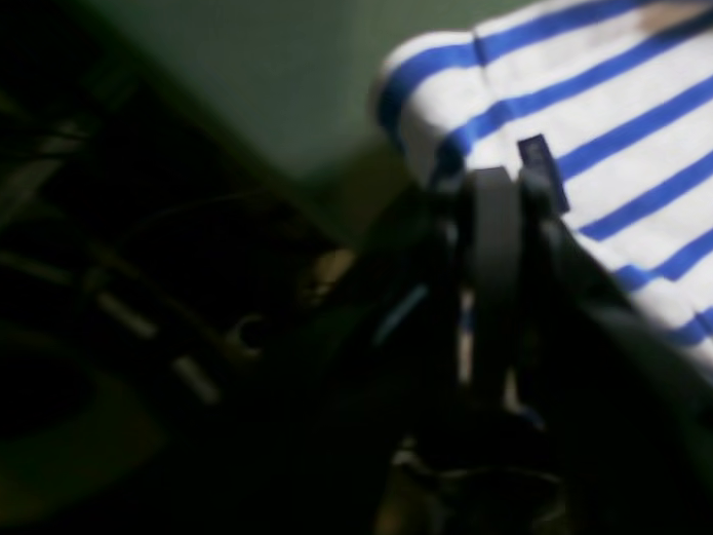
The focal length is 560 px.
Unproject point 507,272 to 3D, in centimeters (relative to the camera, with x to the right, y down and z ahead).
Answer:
(2.6, 0.1, 9.4)

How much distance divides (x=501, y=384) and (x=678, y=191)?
9.6 centimetres

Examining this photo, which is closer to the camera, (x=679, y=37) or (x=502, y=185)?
(x=502, y=185)

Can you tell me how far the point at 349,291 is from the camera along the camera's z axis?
0.281ft

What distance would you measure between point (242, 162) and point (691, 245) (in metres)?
0.13

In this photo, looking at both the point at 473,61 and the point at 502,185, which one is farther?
the point at 473,61

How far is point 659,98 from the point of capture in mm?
150

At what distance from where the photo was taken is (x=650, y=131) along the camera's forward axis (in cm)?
15.0

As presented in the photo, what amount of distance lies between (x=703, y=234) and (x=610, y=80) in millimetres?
54

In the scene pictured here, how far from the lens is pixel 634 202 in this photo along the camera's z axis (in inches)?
5.86

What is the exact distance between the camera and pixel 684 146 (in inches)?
5.90

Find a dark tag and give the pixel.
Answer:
(544, 165)

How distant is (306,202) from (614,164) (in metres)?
0.09

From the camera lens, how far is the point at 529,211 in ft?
0.32

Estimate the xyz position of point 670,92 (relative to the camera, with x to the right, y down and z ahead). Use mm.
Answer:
(94, -53, 150)

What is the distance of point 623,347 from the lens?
67 millimetres

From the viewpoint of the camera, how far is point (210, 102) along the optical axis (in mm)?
164
